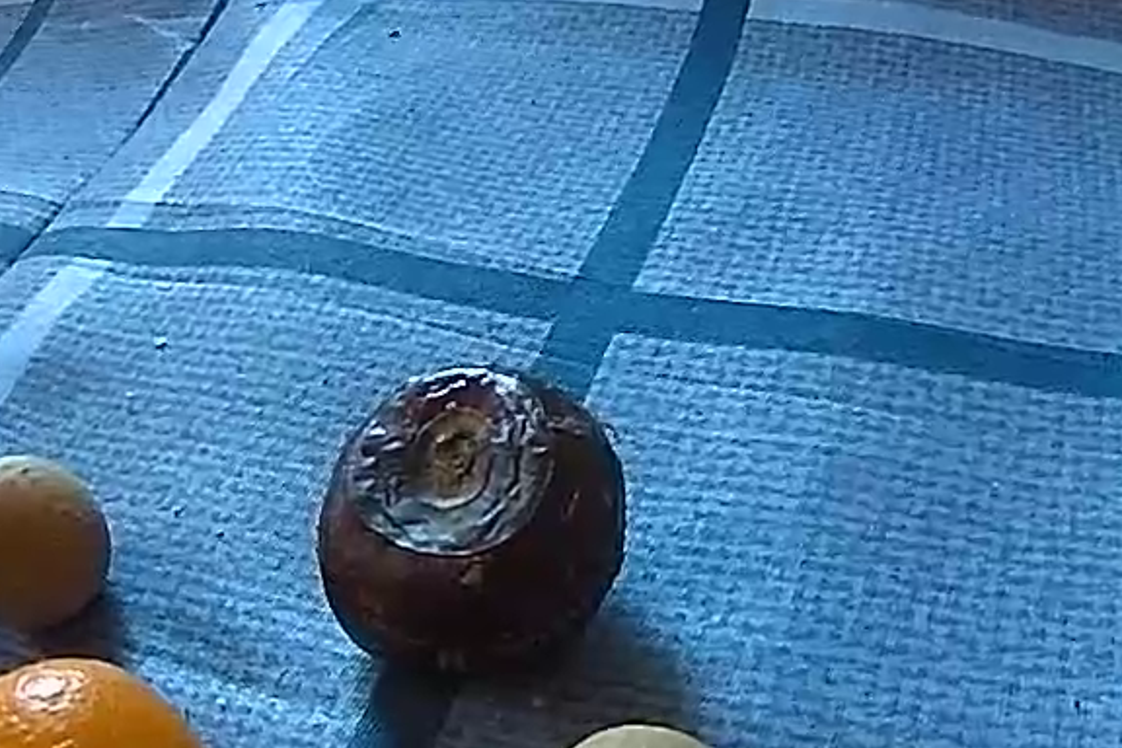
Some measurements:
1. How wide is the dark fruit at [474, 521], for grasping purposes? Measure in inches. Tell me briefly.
A gripper closing on the dark fruit at [474, 521] needs an opening of about 1.6in.
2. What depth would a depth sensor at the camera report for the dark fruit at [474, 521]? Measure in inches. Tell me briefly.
The camera is separated from the dark fruit at [474, 521] by 5.6in.
